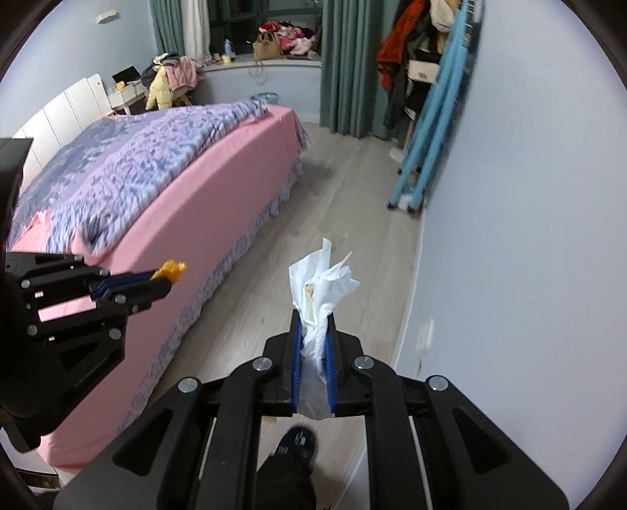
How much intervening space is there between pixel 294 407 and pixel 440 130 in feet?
3.71

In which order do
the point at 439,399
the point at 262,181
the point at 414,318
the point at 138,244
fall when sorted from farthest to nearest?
1. the point at 262,181
2. the point at 414,318
3. the point at 138,244
4. the point at 439,399

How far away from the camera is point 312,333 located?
0.357 ft

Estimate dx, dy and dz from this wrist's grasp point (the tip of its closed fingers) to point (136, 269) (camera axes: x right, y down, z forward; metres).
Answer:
(-0.489, -0.013, 0.401)

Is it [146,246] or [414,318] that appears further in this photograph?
[414,318]

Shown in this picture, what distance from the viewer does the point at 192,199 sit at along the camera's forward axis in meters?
0.67

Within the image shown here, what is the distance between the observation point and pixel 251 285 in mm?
989

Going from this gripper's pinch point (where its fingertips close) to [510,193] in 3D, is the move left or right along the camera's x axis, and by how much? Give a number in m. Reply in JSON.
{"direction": "right", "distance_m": 0.347}

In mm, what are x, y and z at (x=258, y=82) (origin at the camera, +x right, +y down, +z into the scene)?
(-508, -1717, 1775)

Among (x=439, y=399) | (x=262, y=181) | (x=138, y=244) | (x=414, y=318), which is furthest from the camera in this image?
(x=262, y=181)

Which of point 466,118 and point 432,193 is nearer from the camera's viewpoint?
point 466,118

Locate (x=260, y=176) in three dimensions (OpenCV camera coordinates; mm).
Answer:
(-223, -366, 974)

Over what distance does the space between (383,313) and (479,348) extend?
25.48 inches

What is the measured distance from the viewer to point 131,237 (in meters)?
0.53

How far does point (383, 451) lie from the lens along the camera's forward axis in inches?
1.69

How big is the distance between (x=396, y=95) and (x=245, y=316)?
155.4 cm

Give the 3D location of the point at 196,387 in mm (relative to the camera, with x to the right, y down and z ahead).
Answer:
(-38, 41, 64)

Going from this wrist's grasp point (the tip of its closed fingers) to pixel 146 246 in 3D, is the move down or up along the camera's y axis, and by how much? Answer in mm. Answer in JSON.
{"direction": "up", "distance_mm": 78}

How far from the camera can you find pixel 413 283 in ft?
3.06

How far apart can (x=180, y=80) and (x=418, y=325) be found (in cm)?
236.0

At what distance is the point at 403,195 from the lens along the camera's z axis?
1.20m

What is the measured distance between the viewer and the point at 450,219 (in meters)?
0.66

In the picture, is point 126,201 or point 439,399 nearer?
point 439,399

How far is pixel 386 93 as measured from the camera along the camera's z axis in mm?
1340

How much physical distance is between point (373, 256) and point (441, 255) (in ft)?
1.42

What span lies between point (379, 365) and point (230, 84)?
272.0cm

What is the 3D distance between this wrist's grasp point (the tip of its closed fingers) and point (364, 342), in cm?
80.2
